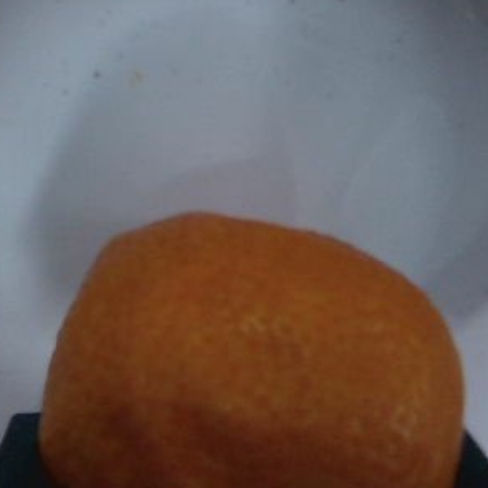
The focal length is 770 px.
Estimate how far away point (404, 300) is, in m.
0.135
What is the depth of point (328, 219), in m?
0.176
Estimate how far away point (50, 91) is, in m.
0.152
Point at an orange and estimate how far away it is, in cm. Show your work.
Location: (255, 384)
Opposite edges: (45, 389), (462, 389)
Size in pixels = 462 - 45 = 417 px
Actual size ≈ 7.2 cm
Distance = focal length · actual size / size in pixels = 770 · 7.2 / 417 = 13.3 cm
